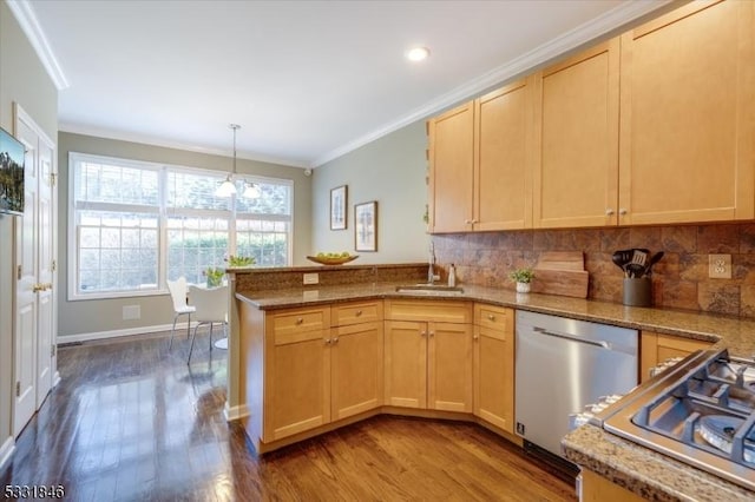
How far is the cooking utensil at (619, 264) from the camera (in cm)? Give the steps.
Opposite edges: (626, 253), (623, 275)
Actual size ~ 12.9 cm
Size in pixels = sqrt((626 - 623)**2 + (275 - 253)**2) = 22 px
Focal length ~ 360 px
Distance from the camera = focal length * actual size / size in pixels = 360 * 12.9 / 22 = 211.1 cm
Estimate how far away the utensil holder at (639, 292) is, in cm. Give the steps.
Opposite edges: (637, 277), (637, 306)
Actual size ~ 16.4 cm
Size in pixels = 306 - 277 = 29 px
Distance from the camera = focal length * actual size / size in pixels = 360 * 16.4 / 29 = 203.6 cm
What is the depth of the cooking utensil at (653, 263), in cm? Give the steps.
Opposite edges: (663, 251), (645, 275)
Actual size ~ 16.9 cm
Size in pixels = sqrt((663 - 645)**2 + (275 - 251)**2) = 30 px
Distance from the camera = focal length * actual size / size in pixels = 360 * 16.9 / 30 = 202.8 cm
